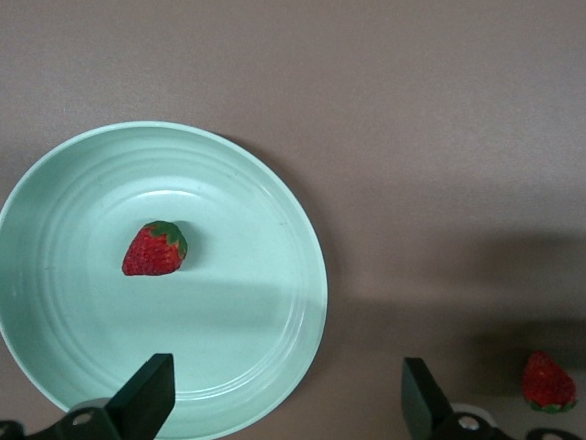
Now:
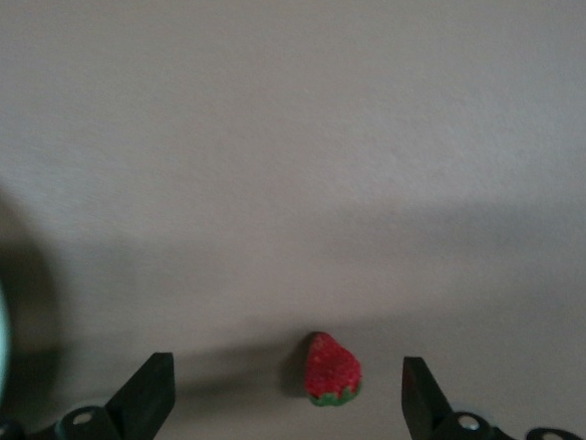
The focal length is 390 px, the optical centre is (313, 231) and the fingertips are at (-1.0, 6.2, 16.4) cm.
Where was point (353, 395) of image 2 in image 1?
[571, 408]
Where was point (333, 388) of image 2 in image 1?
[557, 401]
